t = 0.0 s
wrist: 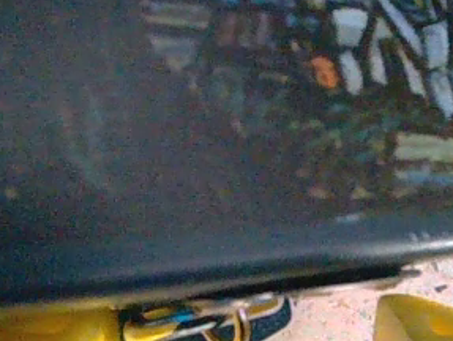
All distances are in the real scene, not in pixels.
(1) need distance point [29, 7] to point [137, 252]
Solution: 18 mm
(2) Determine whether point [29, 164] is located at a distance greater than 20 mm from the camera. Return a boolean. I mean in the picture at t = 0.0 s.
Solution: True
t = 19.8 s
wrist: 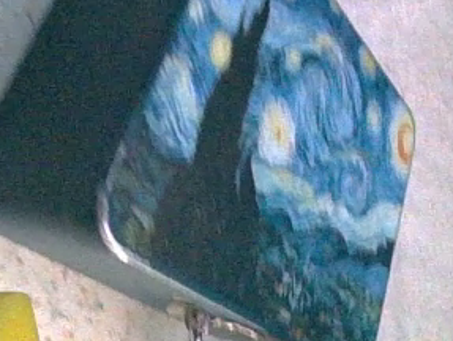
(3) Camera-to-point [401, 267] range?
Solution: 492 mm
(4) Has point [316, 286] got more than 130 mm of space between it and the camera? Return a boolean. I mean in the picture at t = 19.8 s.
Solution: True
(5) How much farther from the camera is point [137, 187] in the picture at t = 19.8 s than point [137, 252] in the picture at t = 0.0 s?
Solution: 117 mm
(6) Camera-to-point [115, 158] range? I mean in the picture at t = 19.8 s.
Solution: 155 mm
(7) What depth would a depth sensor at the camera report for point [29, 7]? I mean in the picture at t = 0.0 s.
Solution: 41 mm
